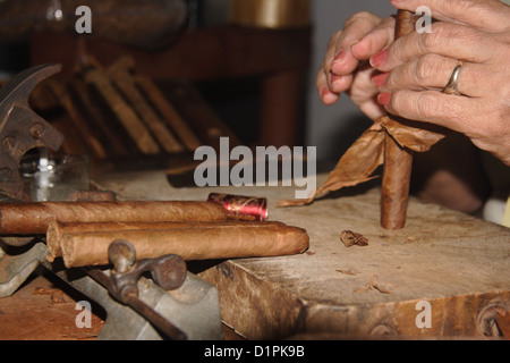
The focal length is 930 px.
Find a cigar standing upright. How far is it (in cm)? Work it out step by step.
Position in the image: (397, 158)
Endpoints: (392, 228), (404, 10)
Size in the image = sqrt((404 - 392)^2 + (228 - 10)^2) = 218 px
True size: about 13.9 cm
Distance from the camera = focal length * true size / size in the image = 930 * 13.9 / 218 = 59.3 cm
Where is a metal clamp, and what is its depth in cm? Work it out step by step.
Position in the image: (132, 276)
Endpoints: (108, 250), (186, 336)
Size in the image = sqrt((186 - 108)^2 + (336 - 250)^2) = 116 px
True size: about 5.8 cm
Distance from the camera = focal length * true size / size in the image = 930 * 5.8 / 116 = 46.5 cm
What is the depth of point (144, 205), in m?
0.541
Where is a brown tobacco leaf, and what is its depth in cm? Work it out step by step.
Position in the image: (373, 153)
Endpoints: (277, 205), (432, 125)
Size in the image = sqrt((432 - 277)^2 + (205 - 125)^2) = 174 px
True size: about 11.5 cm
Distance from the camera = focal length * true size / size in the image = 930 * 11.5 / 174 = 61.5 cm
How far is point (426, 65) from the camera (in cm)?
57.0
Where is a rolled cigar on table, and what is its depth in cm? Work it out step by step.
Position in the image: (189, 242)
Endpoints: (60, 246), (307, 237)
Size in the image = sqrt((307 - 60)^2 + (246 - 237)^2) = 247 px
True size: about 13.3 cm
Distance from the camera = focal length * true size / size in the image = 930 * 13.3 / 247 = 50.1 cm
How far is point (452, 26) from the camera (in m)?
0.560
